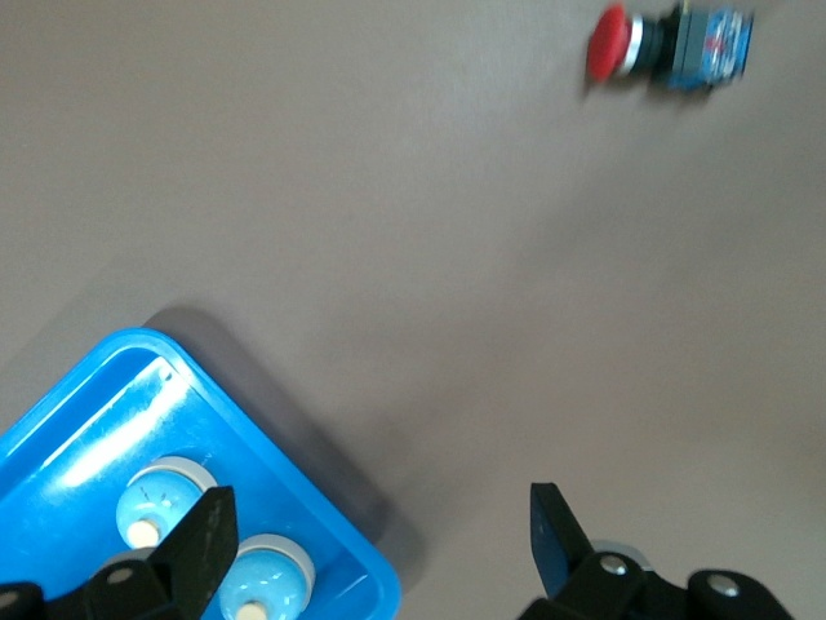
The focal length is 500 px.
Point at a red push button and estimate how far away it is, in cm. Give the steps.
Position in the image: (671, 43)
Edge pixels: (590, 39), (747, 53)
Span in pixels = sqrt((747 - 590)^2 + (53 - 39)^2) = 158 px
Physical span ≈ 8.3 cm
Depth = focal length * physical span / span in pixels = 500 * 8.3 / 158 = 26.3 cm
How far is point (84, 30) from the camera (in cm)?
30.6
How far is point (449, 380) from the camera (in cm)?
33.6
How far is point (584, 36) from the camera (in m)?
0.297
